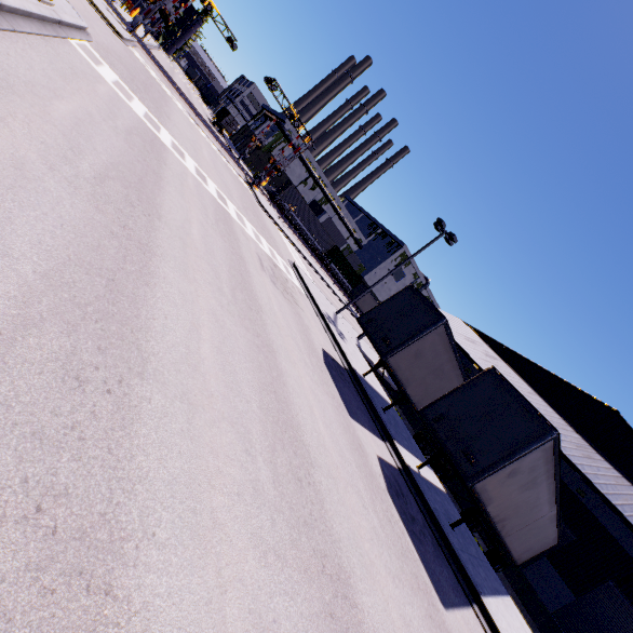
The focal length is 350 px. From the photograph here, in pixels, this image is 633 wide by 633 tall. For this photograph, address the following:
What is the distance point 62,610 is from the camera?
2.15 m

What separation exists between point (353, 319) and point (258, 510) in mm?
40715

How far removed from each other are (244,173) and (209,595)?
44130 millimetres

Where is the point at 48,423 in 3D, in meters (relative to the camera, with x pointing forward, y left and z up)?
(2.79, 2.16, -0.86)

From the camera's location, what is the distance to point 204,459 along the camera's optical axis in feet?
13.5

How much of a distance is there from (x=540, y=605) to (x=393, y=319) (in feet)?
58.9

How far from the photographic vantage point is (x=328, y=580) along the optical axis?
468cm

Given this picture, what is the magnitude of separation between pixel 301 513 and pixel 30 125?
7.52 m

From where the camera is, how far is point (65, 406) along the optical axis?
119 inches

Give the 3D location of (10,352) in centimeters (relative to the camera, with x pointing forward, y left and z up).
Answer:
(289, 257, -30)

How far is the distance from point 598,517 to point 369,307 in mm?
34708

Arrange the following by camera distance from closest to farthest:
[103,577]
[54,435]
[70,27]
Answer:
[103,577] → [54,435] → [70,27]

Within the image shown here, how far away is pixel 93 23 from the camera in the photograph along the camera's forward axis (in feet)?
59.7

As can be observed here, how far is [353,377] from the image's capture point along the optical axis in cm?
1594

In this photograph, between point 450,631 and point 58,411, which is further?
point 450,631

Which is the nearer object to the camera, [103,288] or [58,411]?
[58,411]

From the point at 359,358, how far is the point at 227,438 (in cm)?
1647

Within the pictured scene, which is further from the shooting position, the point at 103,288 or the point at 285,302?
the point at 285,302

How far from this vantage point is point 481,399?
10866mm

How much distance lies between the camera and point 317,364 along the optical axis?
11871mm

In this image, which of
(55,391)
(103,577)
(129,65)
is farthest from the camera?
(129,65)

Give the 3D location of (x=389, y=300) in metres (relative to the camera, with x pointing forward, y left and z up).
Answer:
(14.90, -3.14, 0.69)

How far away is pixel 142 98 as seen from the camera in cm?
1603
